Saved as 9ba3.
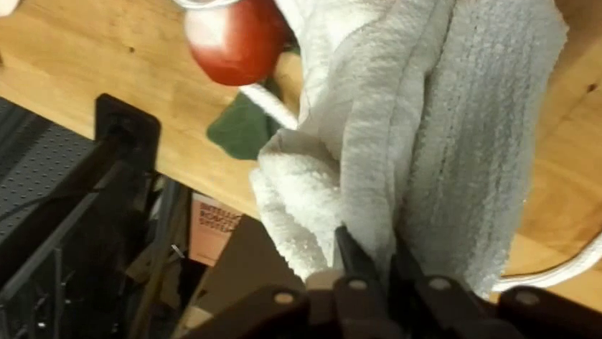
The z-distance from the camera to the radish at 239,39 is 37 cm.
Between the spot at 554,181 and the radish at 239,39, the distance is 28 cm.
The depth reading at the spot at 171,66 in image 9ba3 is 50 cm.
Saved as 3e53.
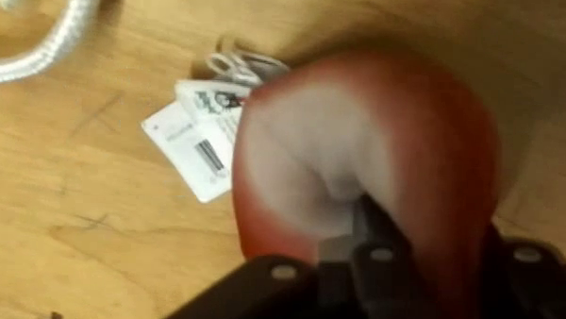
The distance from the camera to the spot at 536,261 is 13 cm.
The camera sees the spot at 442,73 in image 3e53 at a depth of 16 cm.
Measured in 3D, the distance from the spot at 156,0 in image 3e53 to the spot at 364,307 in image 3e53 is 11 cm.
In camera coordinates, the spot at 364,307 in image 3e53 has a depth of 10 cm.
